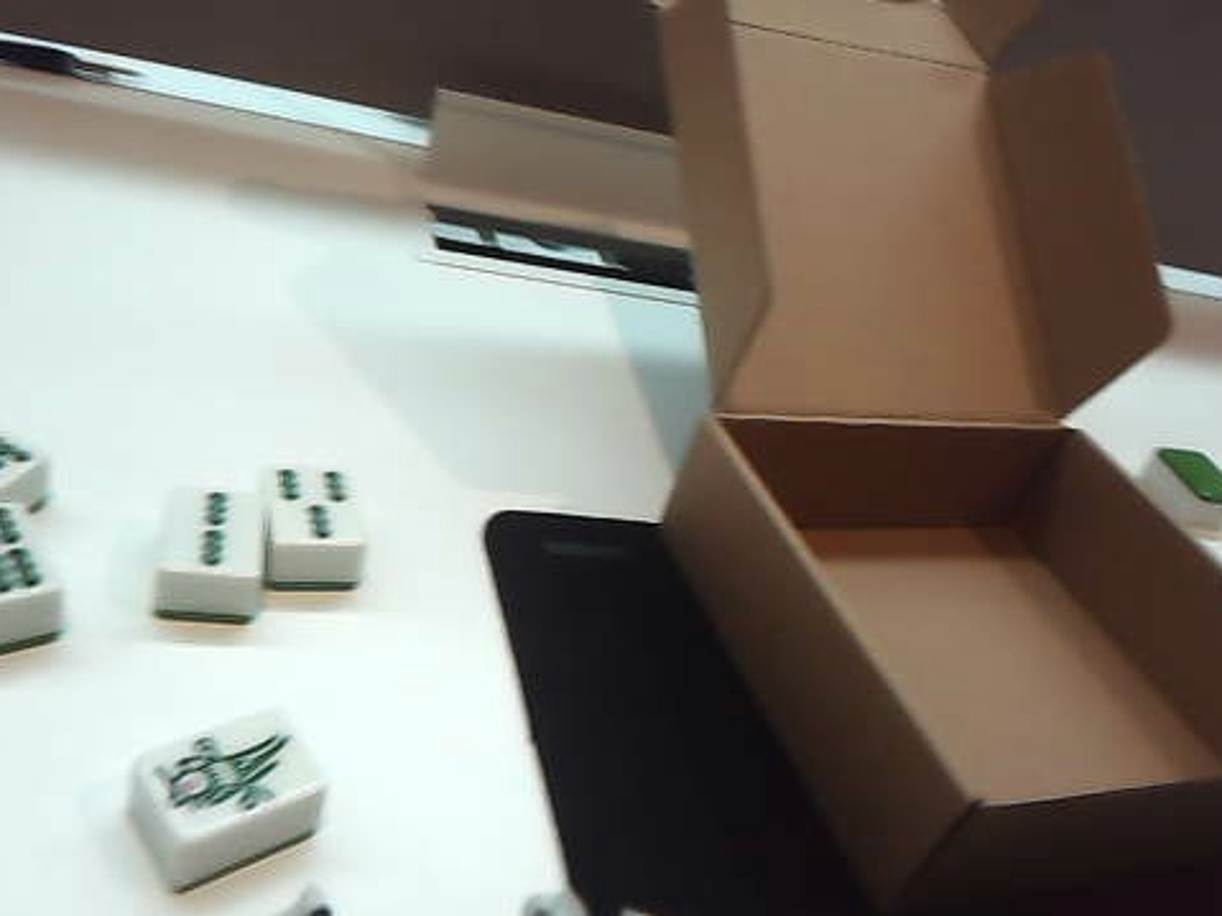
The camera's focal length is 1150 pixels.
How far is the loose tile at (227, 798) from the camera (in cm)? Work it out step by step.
Physical size ≈ 3.8 cm
Opposite edges: (200, 732), (254, 861)
Size in pixels = √((254 − 200)² + (861 − 732)²) = 140 px
Depth = focal length × physical size ÷ size in pixels = 1150 × 3.8 ÷ 140 = 31.2 cm
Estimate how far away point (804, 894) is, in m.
0.36
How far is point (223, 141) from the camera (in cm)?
66.9
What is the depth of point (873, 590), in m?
0.49
